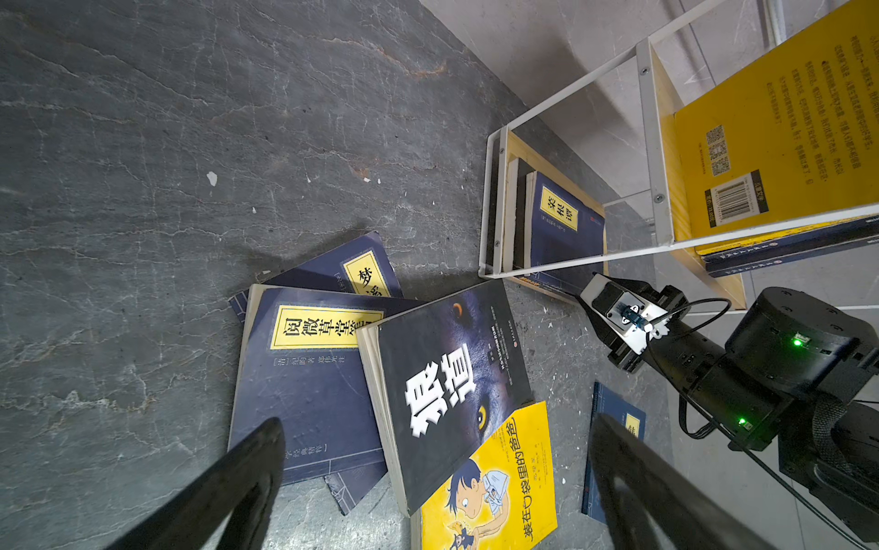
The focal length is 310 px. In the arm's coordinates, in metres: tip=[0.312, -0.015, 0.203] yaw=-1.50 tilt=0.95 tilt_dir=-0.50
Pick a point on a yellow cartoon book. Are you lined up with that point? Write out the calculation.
Yellow cartoon book: pixel (490, 508)
Spot straight below the gripper: (294, 393)
Gap right in the image ≈ 0.210 m
Gap up in the image ≈ -0.120 m
Image right, in the arm's axes = (cos(yaw), sin(yaw)) = (cos(-1.50), sin(-1.50)) = (0.071, -0.997)
Image up, in the arm's axes = (-sin(yaw), cos(yaw)) = (0.997, 0.071)
Move = gap right × image right + gap up × image up = 0.210 × (0.071, -0.997) + (-0.120) × (0.997, 0.071) = (-0.105, -0.218) m
New position = tip + move = (0.312, -0.015) + (-0.105, -0.218) = (0.207, -0.233) m
Distance to move = √((-0.105)² + (-0.218)²) = 0.242 m
Lined up (within 0.02 m)? 0.242 ≥ 0.02, so no
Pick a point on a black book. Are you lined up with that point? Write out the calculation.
Black book: pixel (444, 361)
Spot straight below the gripper: (294, 393)
Gap right in the image ≈ 0.129 m
Gap up in the image ≈ 0.019 m
Image right, in the arm's axes = (cos(yaw), sin(yaw)) = (cos(-1.50), sin(-1.50)) = (0.071, -0.997)
Image up, in the arm's axes = (-sin(yaw), cos(yaw)) = (0.997, 0.071)
Move = gap right × image right + gap up × image up = 0.129 × (0.071, -0.997) + 0.019 × (0.997, 0.071) = (0.028, -0.127) m
New position = tip + move = (0.312, -0.015) + (0.028, -0.127) = (0.340, -0.142) m
Distance to move = √(0.028² + (-0.127)²) = 0.130 m
Lined up (within 0.02 m)? 0.130 ≥ 0.02, so no
